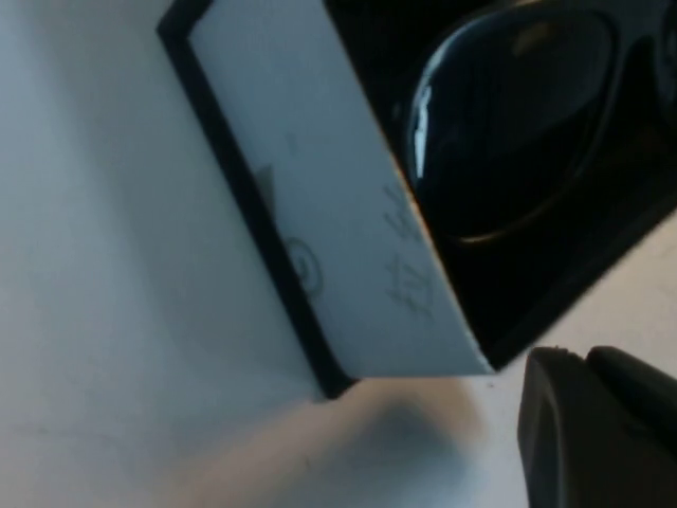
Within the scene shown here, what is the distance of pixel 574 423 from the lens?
0.278ft

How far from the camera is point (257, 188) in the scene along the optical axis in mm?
112

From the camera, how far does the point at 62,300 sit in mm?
92

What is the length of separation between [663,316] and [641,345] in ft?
0.051

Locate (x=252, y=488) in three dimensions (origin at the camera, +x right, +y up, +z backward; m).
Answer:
(-0.013, -0.036, -0.105)

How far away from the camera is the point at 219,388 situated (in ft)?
0.342

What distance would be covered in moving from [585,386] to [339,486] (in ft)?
0.151

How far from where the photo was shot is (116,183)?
10.0cm

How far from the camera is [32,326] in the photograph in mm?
90

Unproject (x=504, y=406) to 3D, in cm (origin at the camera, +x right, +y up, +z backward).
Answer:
(3.7, -3.1, -14.2)

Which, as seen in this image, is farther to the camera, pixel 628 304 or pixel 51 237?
pixel 628 304

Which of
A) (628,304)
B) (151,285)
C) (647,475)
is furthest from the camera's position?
(628,304)

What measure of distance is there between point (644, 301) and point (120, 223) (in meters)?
0.146

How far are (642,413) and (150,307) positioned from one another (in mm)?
73

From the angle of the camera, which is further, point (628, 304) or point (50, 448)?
point (628, 304)

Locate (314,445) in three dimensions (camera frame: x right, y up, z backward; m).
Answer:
(-0.004, -0.031, -0.113)

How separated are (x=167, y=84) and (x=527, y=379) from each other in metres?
0.080

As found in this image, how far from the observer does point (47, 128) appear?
9.5 centimetres

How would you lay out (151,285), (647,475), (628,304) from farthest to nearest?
(628,304) → (151,285) → (647,475)

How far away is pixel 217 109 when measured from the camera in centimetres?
11.0

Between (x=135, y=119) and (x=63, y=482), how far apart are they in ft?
0.181

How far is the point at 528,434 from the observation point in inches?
4.38

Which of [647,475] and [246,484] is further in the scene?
[246,484]
